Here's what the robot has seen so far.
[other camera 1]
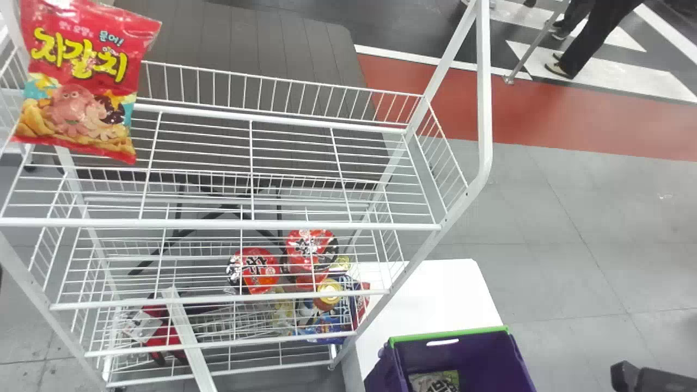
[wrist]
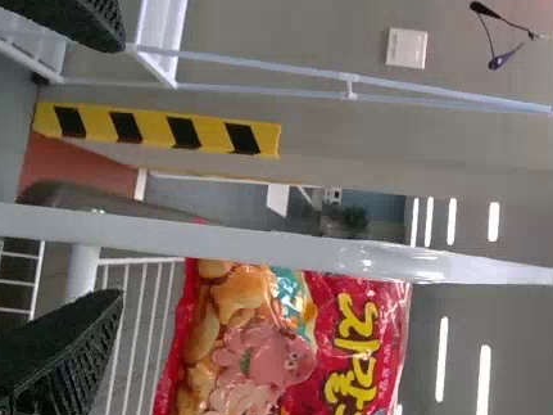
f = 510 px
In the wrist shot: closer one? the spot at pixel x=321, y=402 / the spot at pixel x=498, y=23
That's the spot at pixel x=321, y=402.
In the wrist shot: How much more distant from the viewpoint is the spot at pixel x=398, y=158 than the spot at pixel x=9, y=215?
1.18 metres behind.
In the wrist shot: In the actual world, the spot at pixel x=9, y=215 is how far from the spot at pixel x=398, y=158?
Around 1.30 metres, point to point.
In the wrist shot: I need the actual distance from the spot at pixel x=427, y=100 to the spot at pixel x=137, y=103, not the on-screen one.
Around 0.86 metres.
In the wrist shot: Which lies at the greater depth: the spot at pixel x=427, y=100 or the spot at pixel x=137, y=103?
Probably the spot at pixel x=137, y=103.
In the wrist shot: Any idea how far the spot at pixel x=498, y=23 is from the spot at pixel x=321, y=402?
Roughly 1.33 metres.
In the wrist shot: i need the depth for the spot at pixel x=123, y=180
1.96 metres or so.
